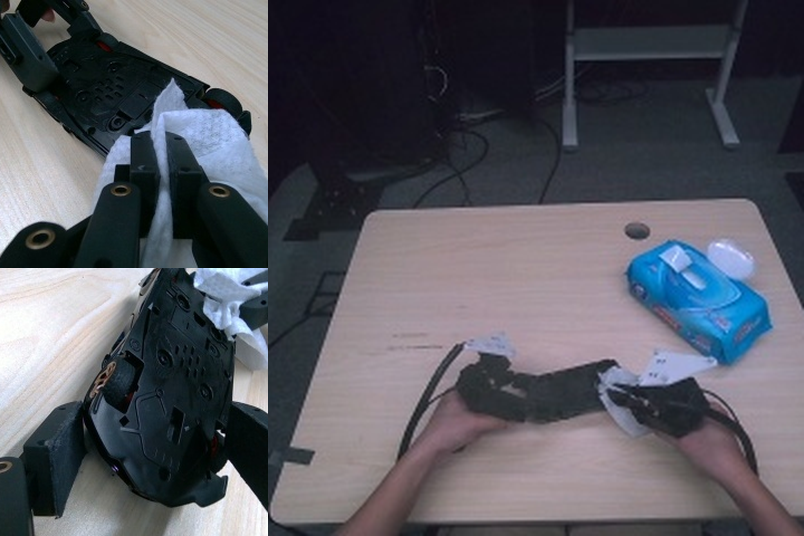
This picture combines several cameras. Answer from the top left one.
front-most of pixel x=234, y=54, pixel x=175, y=173	Pixel x=175, y=173.
pixel x=163, y=28 depth value	24 centimetres.
sensor-to-pixel x=149, y=71 distance	15 centimetres.
more distant: pixel x=108, y=250 or pixel x=33, y=136	Pixel x=33, y=136.
pixel x=102, y=74 z distance from camera	15 centimetres.
est. distance pixel x=234, y=54 to pixel x=108, y=250	22 centimetres.
